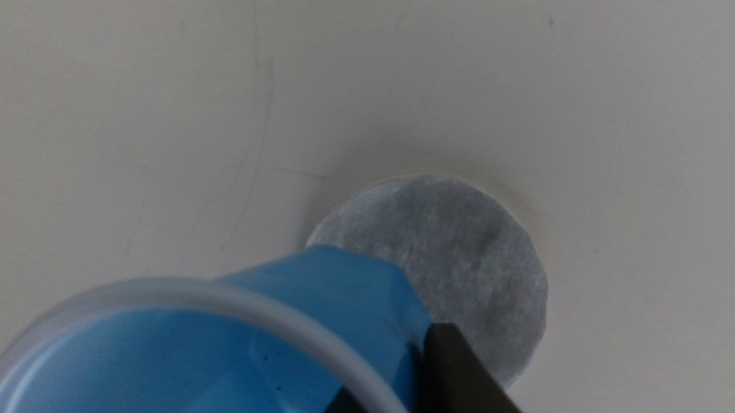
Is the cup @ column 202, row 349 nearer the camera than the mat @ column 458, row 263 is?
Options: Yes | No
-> Yes
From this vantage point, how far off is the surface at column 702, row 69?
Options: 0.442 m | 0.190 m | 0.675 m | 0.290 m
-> 0.190 m
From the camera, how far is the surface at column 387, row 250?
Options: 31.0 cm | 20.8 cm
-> 20.8 cm
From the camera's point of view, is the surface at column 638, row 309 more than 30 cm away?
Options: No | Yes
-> No
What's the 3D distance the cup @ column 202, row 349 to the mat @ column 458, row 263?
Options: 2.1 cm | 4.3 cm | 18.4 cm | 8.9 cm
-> 8.9 cm
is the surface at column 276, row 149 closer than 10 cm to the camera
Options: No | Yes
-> No
